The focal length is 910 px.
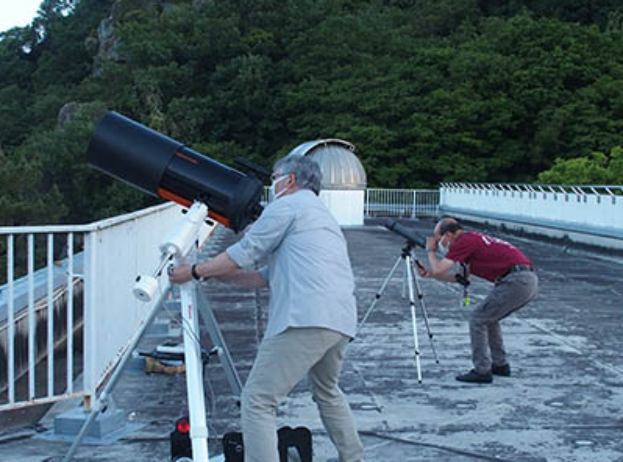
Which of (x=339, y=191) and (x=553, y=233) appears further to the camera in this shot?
(x=339, y=191)

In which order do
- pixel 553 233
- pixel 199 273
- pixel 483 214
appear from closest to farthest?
pixel 199 273, pixel 553 233, pixel 483 214

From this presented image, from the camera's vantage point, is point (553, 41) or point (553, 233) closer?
point (553, 233)

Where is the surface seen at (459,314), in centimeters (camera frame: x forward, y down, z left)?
(1080, 100, -178)

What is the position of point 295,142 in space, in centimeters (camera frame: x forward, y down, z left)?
(6345, -611, 107)

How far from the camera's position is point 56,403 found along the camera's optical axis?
623cm

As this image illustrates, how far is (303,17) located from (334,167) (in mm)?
43055

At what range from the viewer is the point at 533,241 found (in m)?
24.7

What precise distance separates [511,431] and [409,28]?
75704mm

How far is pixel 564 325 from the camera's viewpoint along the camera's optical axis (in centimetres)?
1001

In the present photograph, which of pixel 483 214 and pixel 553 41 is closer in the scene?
pixel 483 214

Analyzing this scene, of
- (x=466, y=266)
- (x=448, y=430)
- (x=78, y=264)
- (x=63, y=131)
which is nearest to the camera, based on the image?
(x=448, y=430)

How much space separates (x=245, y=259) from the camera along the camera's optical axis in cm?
406

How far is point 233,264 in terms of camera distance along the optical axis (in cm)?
408

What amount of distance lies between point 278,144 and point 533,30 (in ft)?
64.2

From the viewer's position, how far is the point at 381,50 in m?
68.8

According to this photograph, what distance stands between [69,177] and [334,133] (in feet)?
60.2

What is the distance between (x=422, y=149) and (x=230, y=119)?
20.1m

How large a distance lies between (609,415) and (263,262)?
2.90 m

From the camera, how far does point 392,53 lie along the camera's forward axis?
68484 mm

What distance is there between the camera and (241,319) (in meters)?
10.4

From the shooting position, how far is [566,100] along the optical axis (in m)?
53.6

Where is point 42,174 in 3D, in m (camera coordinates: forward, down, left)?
(59.91, -3.68, 17.47)
